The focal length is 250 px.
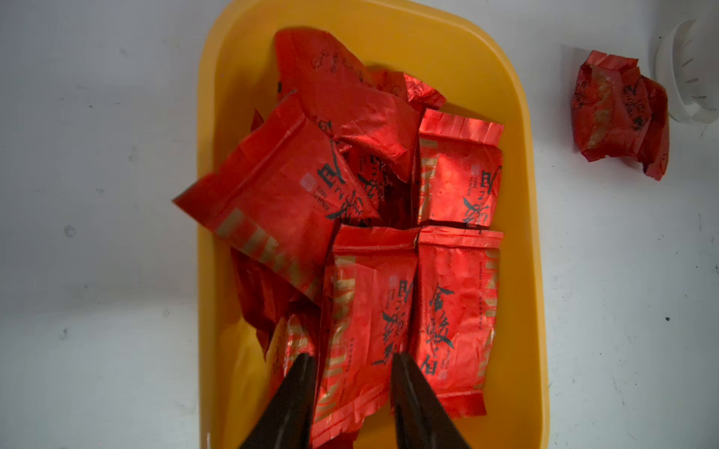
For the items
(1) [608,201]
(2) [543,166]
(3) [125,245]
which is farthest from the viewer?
(1) [608,201]

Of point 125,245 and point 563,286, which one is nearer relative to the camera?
point 125,245

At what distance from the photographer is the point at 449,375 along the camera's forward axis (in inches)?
5.75

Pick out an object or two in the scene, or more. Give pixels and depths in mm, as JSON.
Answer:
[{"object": "table", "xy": [614, 262], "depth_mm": 256}]

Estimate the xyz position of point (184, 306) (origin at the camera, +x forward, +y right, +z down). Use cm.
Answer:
(14.1, -9.6, 4.6)

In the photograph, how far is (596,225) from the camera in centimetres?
24.9

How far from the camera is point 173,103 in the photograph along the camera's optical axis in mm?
145

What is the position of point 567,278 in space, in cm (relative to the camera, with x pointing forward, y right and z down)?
(23.4, 19.8, 5.2)

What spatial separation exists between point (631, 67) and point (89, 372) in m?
0.460

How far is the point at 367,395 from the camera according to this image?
0.416 ft

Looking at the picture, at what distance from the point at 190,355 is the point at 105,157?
11.0cm

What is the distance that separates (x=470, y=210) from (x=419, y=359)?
84 mm

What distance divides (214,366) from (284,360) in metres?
0.041

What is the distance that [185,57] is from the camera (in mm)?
148

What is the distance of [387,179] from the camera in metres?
0.150

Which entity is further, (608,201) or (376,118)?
(608,201)

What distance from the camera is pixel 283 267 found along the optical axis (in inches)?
3.95

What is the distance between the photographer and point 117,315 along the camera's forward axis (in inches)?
5.20
